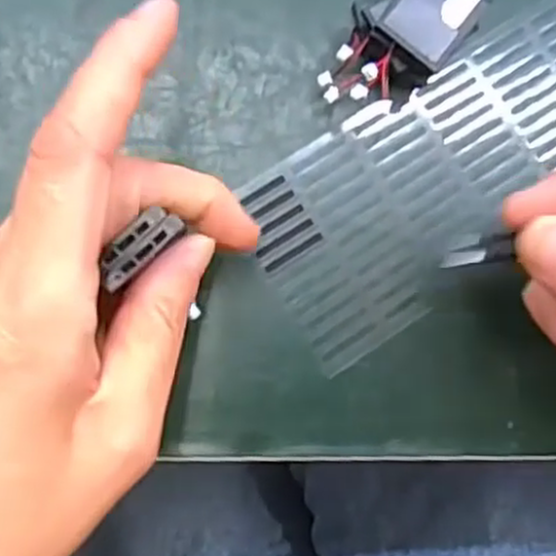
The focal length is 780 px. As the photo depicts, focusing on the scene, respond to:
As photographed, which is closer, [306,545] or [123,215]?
[123,215]

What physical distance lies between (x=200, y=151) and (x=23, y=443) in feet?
0.408

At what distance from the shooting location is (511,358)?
0.272 m

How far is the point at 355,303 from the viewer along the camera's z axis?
0.270 m

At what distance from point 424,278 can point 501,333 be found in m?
0.033

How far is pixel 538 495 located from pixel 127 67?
0.353 m

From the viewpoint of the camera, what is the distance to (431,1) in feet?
0.812

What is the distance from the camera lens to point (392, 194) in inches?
10.75

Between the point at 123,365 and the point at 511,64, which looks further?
the point at 511,64

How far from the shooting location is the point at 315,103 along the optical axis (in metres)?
0.270

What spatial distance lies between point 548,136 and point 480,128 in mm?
26

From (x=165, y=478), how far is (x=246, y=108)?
0.807ft

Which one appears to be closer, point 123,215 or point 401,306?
point 123,215

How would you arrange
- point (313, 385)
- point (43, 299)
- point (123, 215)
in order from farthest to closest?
point (313, 385) > point (123, 215) > point (43, 299)

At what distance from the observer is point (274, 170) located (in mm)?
268

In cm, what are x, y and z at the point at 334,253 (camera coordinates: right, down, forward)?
(2.0, -0.8, 26.9)

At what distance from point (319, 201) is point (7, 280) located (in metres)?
0.125

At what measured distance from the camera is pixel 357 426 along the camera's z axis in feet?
0.882

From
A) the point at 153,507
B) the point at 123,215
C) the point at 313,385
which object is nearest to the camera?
the point at 123,215

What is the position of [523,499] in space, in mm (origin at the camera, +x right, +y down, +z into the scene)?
(133, 119, 425)

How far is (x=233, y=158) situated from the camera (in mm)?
266

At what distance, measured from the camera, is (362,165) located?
10.71 inches

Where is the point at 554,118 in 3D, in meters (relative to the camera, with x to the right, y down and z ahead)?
(0.101, -0.058, 0.280)
